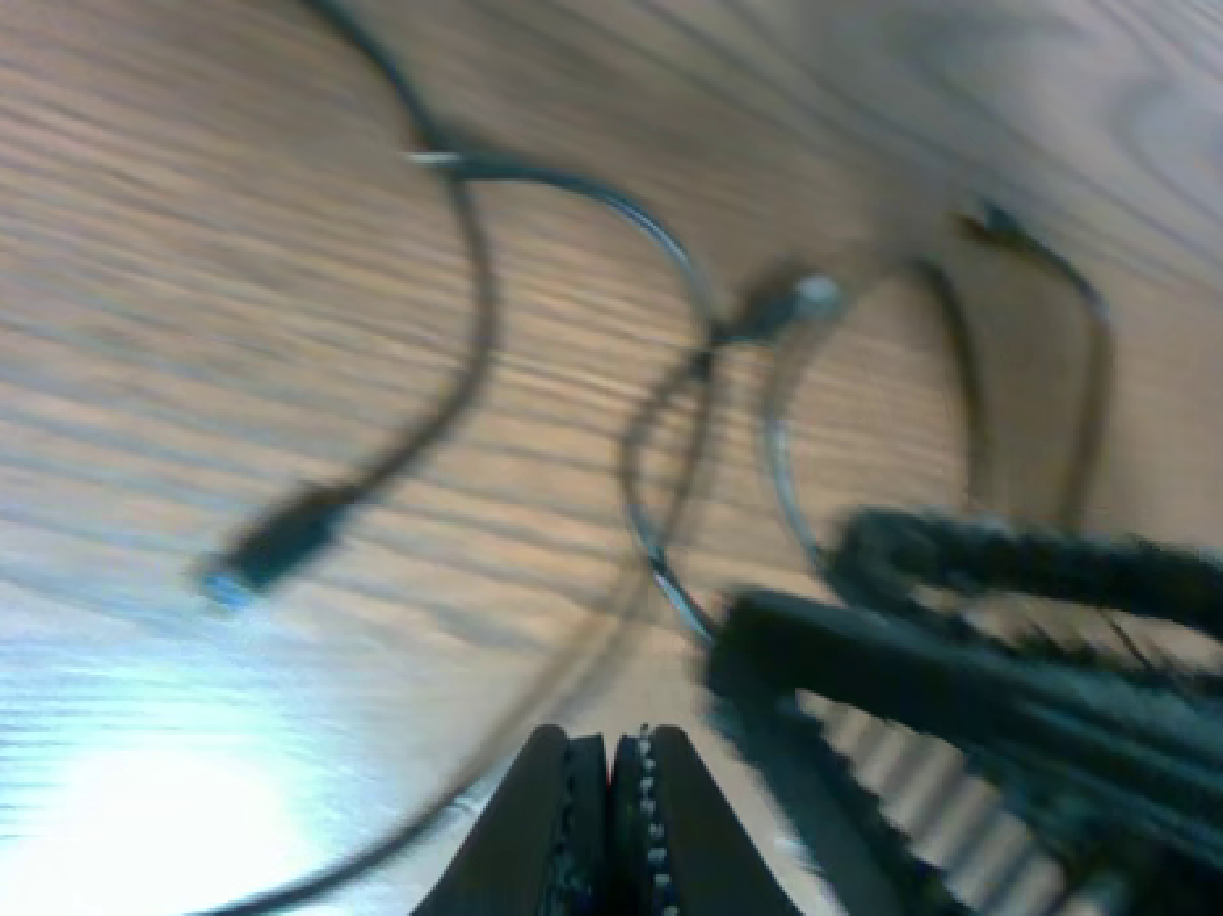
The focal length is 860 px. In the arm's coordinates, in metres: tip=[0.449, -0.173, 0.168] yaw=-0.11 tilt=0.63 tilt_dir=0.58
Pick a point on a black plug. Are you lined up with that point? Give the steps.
Black plug: pixel (287, 536)
Spot straight below the gripper: (313, 549)
Error right in the image ~ -0.007 m
Error up in the image ~ 0.004 m
Image right, in the arm's axes = (cos(yaw), sin(yaw)) = (cos(-0.11), sin(-0.11)) = (0.994, -0.110)
Image up, in the arm's axes = (-sin(yaw), cos(yaw)) = (0.110, 0.994)
Move = error right * image right + error up * image up = -0.007 * (0.994, -0.110) + 0.004 * (0.110, 0.994) = (-0.007, 0.005) m
Goal = tip + move = (0.449, -0.173) + (-0.007, 0.005) = (0.442, -0.168) m
Distance to move = sqrt((-0.007)**2 + 0.005**2) = 0.009 m
Lined up (within 0.02 m)? 0.009 < 0.02, so yes
